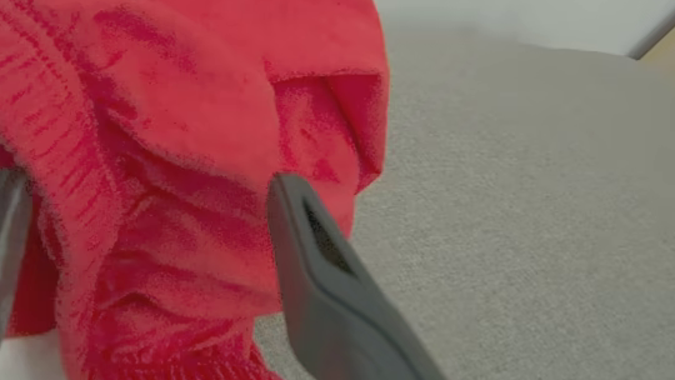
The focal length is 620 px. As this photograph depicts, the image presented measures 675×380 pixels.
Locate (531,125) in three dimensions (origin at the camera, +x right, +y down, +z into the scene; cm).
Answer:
(11.6, -4.1, 42.4)

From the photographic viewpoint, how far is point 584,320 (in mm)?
298

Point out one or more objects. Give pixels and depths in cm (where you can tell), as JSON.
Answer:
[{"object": "seat", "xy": [608, 276], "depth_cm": 33.5}, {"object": "clothing", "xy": [158, 28]}]

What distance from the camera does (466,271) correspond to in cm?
27.7

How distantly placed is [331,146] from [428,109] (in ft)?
0.751

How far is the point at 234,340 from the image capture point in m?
0.145

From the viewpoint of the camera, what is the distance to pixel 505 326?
26.8cm

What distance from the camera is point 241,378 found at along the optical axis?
0.139 meters

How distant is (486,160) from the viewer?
14.07 inches

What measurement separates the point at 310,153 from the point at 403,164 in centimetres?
16.8

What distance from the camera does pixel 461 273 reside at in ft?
0.904

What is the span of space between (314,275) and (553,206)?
28.9 cm

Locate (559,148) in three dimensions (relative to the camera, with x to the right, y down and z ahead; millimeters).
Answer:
(129, -26, 416)

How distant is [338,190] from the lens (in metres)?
0.153
